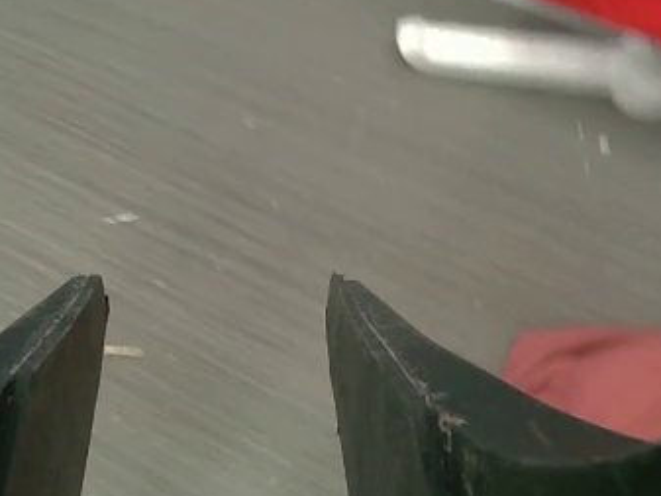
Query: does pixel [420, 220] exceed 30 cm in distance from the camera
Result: yes
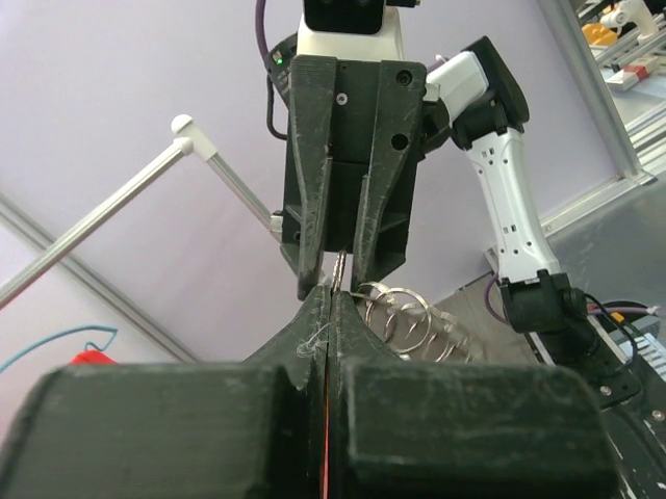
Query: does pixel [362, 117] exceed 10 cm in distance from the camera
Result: yes
